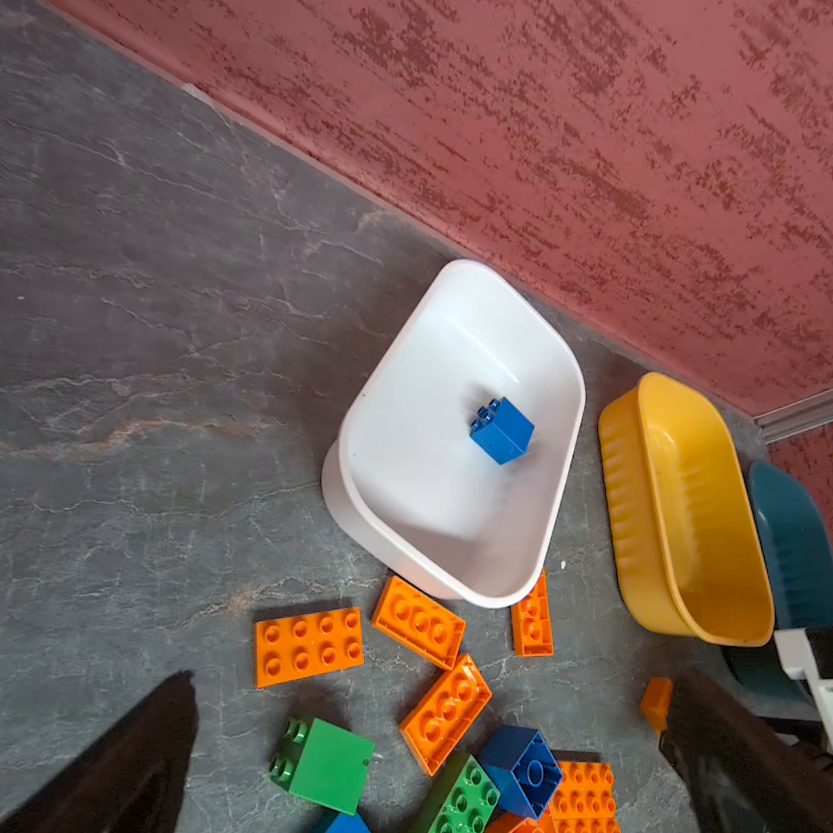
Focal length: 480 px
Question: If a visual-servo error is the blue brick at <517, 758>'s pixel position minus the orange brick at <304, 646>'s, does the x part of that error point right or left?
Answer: right

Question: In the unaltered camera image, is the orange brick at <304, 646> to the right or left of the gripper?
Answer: left

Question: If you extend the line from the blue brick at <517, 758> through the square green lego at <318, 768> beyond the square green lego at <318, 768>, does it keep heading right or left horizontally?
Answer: left

